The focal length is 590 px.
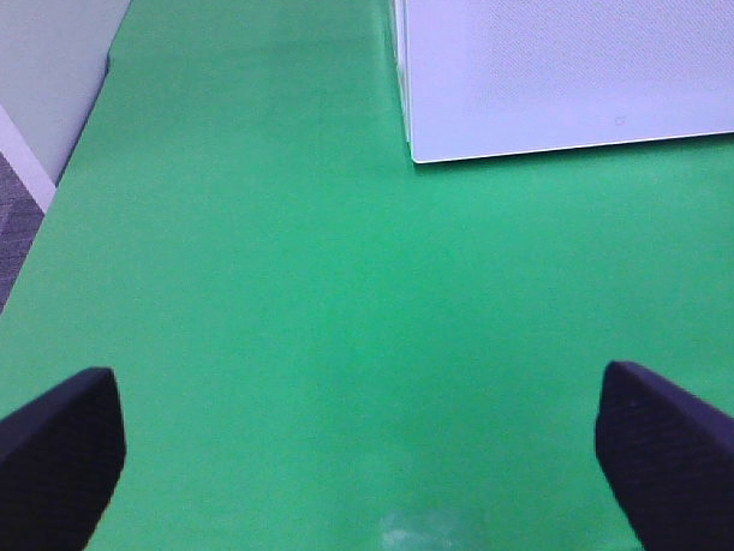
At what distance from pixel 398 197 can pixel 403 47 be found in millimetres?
128

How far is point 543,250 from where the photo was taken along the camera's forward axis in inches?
18.76

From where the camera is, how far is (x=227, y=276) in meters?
0.492

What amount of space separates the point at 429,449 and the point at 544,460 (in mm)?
70

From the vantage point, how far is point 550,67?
18.47 inches

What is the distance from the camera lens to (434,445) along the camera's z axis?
38.1 centimetres

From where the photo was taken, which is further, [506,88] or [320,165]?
[320,165]

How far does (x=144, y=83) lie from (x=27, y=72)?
0.142 m

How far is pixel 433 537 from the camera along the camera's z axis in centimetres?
34.6

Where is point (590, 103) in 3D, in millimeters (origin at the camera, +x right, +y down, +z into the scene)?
(188, -145, 498)

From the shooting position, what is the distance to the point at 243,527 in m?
0.361

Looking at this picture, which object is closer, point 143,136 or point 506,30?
point 506,30

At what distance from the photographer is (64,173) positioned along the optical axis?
0.600m

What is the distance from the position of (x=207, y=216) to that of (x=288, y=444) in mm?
241

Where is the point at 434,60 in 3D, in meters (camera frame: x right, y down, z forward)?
(0.051, -0.164, 0.449)

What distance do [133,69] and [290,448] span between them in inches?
21.33

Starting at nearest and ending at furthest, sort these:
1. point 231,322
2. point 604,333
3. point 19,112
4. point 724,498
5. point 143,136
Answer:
1. point 724,498
2. point 604,333
3. point 231,322
4. point 19,112
5. point 143,136

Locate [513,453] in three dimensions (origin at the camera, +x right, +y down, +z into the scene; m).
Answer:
(0.090, 0.110, 0.373)

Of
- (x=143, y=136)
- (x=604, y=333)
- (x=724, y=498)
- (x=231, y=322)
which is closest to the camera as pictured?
(x=724, y=498)

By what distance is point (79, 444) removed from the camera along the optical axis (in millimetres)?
104

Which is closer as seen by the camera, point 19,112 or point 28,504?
point 28,504

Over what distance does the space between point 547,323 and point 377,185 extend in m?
0.203

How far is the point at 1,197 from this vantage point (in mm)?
1777
